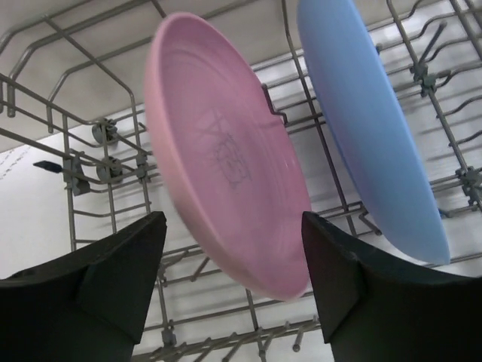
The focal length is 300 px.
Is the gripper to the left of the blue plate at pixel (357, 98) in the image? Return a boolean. True
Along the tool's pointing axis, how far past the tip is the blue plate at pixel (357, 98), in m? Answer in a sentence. Measured along the approach axis, the fingertips are short of the blue plate at pixel (357, 98) by 0.017 m.
